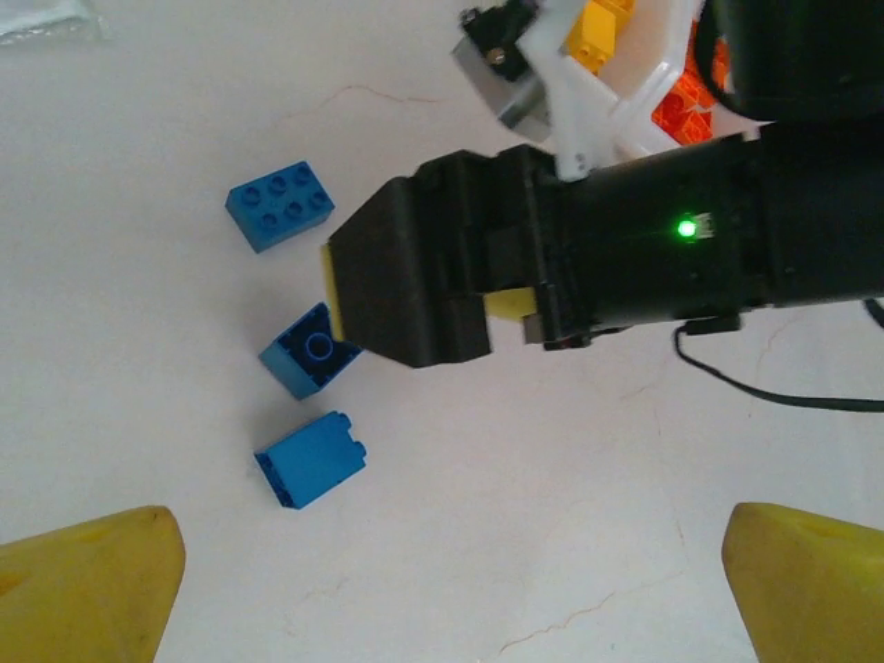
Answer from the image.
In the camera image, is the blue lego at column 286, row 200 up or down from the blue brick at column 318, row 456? up
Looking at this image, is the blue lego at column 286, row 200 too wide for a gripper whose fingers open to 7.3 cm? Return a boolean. false
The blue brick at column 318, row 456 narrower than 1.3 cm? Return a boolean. false
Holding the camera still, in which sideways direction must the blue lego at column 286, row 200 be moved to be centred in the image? right
